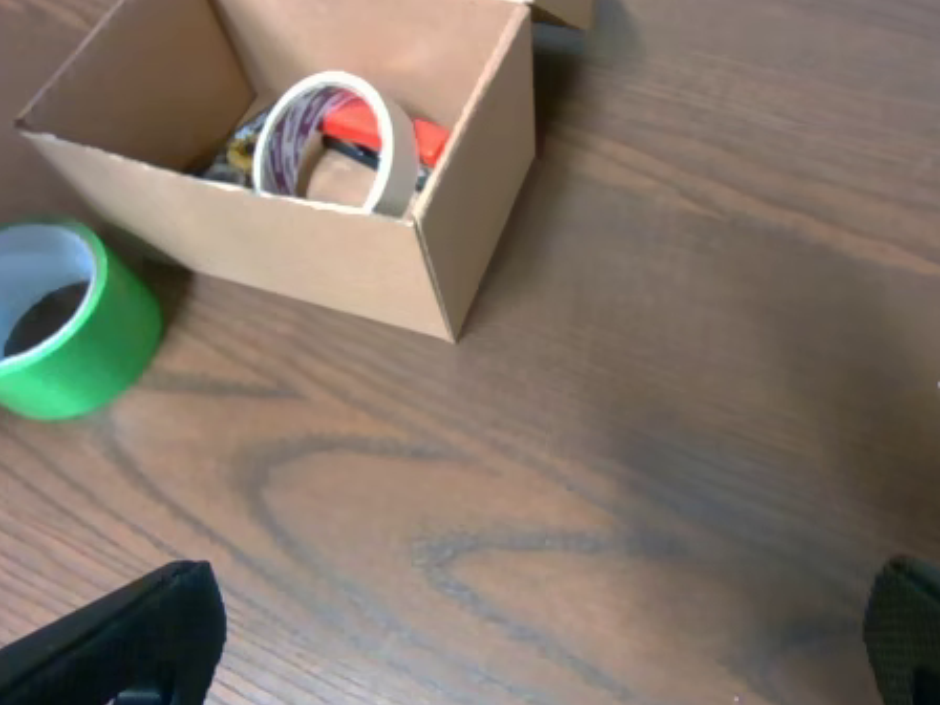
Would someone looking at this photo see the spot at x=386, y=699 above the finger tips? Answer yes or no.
no
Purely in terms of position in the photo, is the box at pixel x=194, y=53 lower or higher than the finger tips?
higher
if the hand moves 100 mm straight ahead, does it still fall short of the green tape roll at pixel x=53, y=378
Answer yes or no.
yes
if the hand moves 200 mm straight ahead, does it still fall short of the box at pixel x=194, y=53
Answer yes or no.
yes
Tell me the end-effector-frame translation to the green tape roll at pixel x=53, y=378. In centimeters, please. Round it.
23 left, 7 down, 21 forward
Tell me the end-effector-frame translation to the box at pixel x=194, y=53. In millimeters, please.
189 left, 72 up, 327 forward
